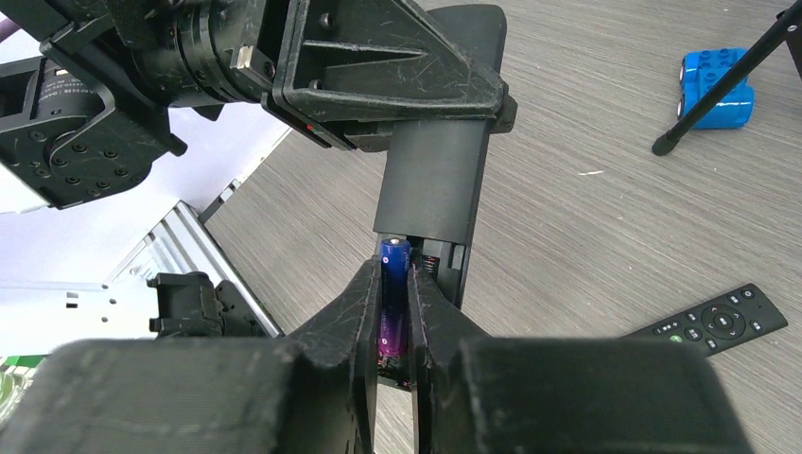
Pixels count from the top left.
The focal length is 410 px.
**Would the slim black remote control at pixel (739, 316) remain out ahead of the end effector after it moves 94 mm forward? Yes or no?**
No.

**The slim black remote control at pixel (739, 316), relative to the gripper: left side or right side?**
In the photo, the slim black remote control at pixel (739, 316) is found to the right of the gripper.

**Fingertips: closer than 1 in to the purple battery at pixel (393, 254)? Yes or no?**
Yes.

